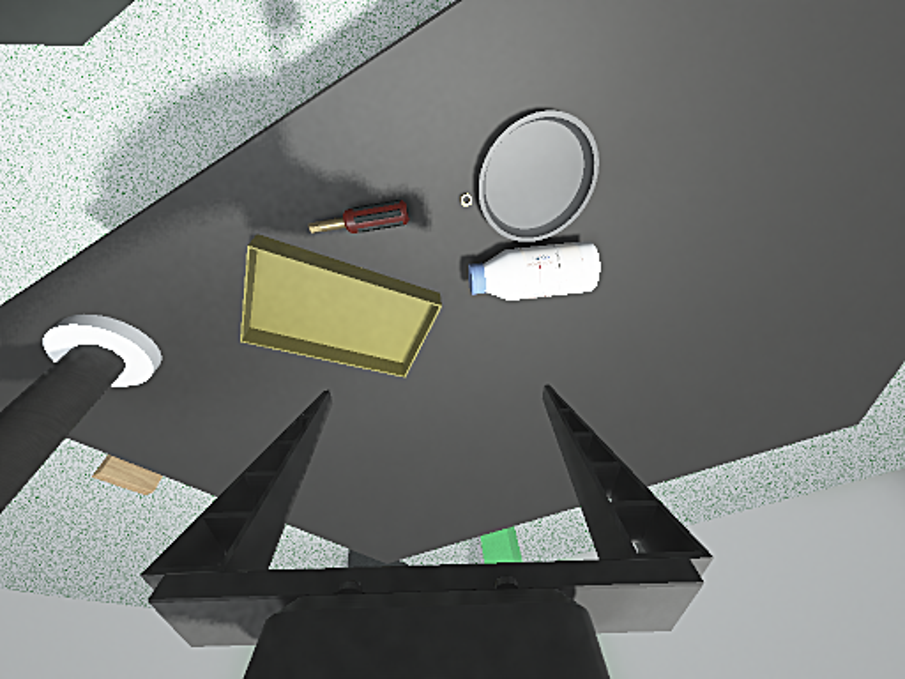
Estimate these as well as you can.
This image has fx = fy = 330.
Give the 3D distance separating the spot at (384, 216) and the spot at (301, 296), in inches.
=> 5.3
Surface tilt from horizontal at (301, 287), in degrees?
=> 0
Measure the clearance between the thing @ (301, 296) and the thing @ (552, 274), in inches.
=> 1.3
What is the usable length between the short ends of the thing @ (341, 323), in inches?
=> 7.1
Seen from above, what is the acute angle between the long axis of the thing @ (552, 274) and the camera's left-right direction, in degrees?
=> 3
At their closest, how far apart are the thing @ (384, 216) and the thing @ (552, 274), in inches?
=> 2.8
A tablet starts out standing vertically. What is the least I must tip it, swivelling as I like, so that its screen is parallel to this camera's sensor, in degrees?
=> 48
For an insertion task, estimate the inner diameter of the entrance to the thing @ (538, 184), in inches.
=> 3.8
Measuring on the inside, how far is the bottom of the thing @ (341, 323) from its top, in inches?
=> 0.9
